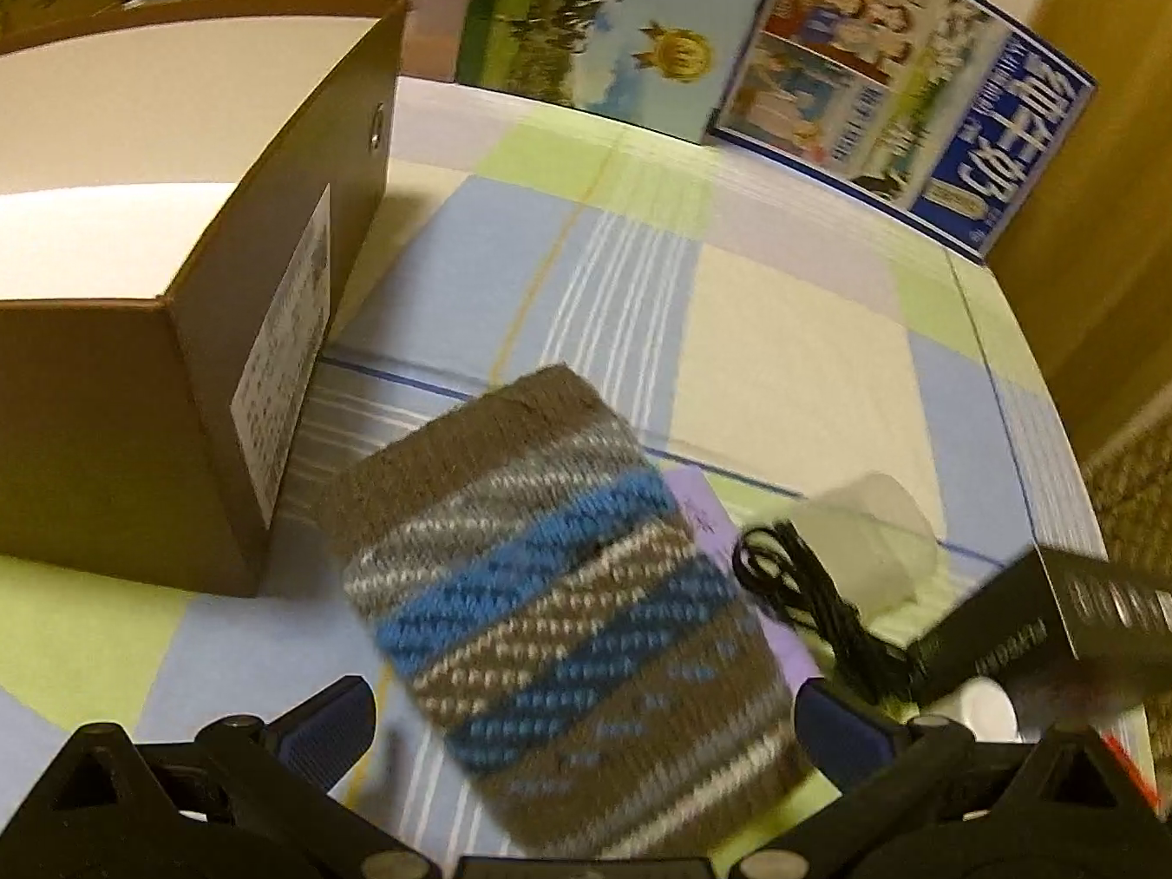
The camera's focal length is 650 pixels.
- How far are the striped knit sock at pixel <527, 572> and the brown box at pixel <141, 200> from each other in mm? Roughly is fine.
- approx 324 millimeters
- How wide is the striped knit sock from the gripper's point of view in mm? Roughly is fine.
- 82 millimeters or so.
- which is deeper the striped knit sock or the brown box at pixel <141, 200>
- Farther: the brown box
